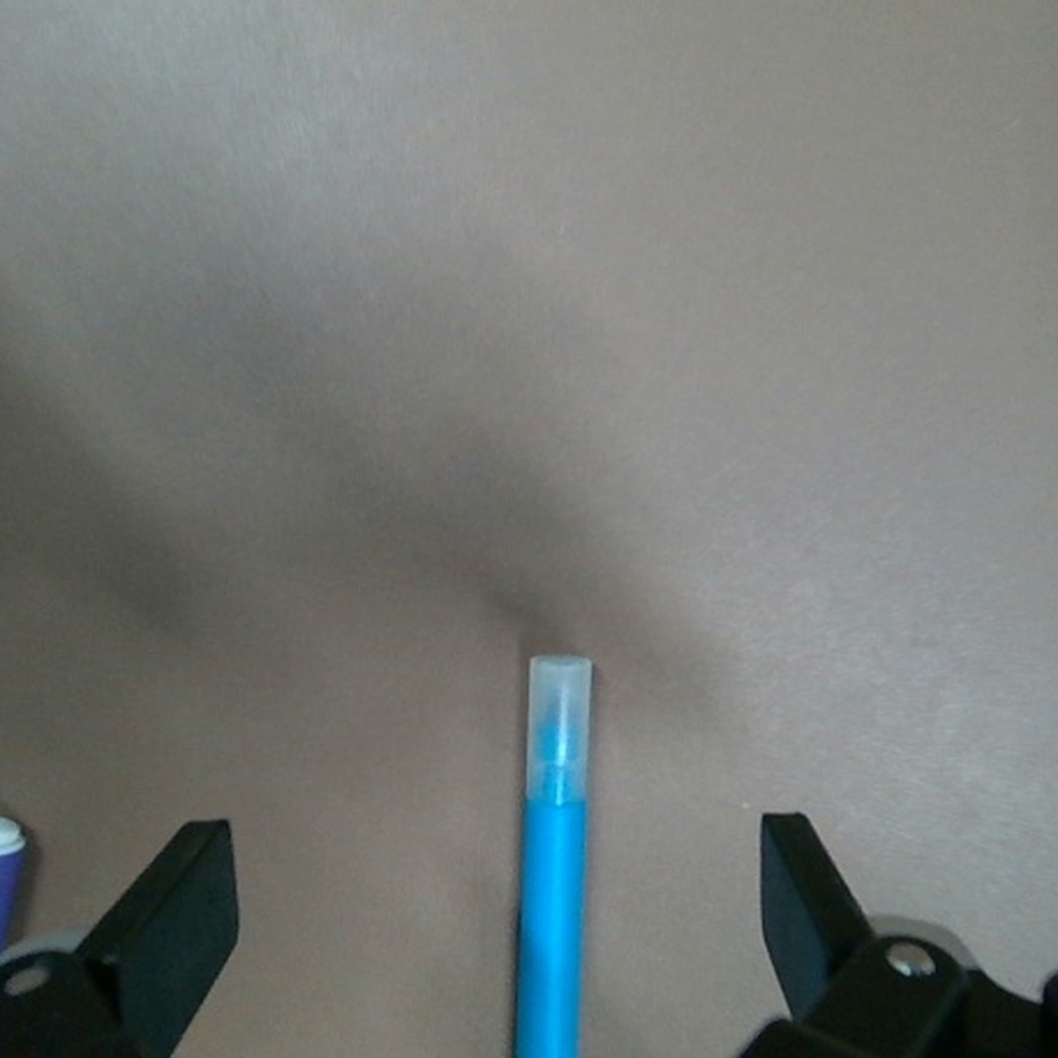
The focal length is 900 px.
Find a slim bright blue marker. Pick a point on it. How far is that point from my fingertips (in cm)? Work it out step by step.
Where the fingertips would meet: at (498, 832), depth ≈ 16.4 cm
Slim bright blue marker: at (553, 872), depth ≈ 22.0 cm
Ahead = object depth − fingertip depth = 22.0 − 16.4 = 5.6 cm
Right of the fingertips ≈ 1.0 cm
Down from the fingertips ≈ 3.0 cm
Distance = √(ahead² + right² + down²) = √(5.6² + 1.0² + 3.0²) = 6.4 cm
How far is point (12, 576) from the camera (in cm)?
23.7
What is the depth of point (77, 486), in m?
0.236
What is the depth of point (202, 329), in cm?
23.4
